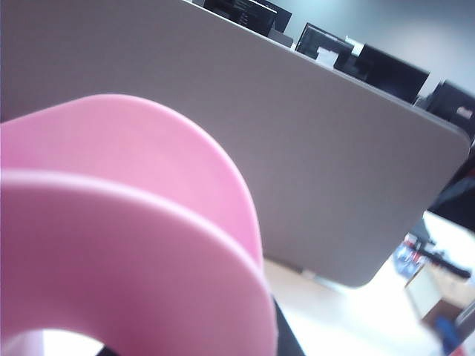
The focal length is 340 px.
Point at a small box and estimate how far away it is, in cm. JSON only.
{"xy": [438, 292], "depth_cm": 65.9}
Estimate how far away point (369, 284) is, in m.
0.719
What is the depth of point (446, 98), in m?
3.164
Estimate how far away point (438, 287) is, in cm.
66.6
